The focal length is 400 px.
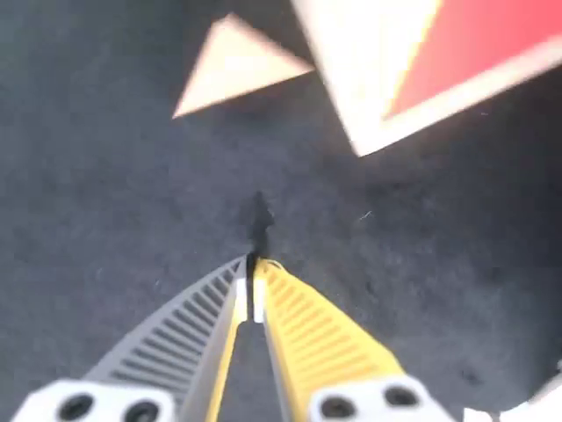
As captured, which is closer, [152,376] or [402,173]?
[152,376]

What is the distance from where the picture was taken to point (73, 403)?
71mm

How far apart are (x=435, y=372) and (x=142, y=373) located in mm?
187

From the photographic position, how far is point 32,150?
15.0 centimetres

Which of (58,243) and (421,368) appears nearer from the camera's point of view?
(58,243)

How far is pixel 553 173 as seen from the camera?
16.8cm

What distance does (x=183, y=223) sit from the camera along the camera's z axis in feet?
0.545

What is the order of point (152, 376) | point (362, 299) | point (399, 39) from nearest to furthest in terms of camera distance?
1. point (152, 376)
2. point (399, 39)
3. point (362, 299)

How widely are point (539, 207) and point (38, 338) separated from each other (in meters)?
0.236

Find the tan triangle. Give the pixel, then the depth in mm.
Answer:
[233,61], 138 mm

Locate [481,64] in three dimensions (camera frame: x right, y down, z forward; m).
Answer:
(0.074, -0.050, 0.142)

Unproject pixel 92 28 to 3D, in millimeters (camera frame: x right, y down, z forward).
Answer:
(-58, -58, 131)

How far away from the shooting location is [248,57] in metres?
0.138

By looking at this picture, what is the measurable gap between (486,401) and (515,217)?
0.120m

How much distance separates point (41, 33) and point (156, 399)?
0.405ft

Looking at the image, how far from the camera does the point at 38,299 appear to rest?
18.0 cm

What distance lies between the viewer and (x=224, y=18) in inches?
5.20

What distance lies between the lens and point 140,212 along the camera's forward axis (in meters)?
0.162
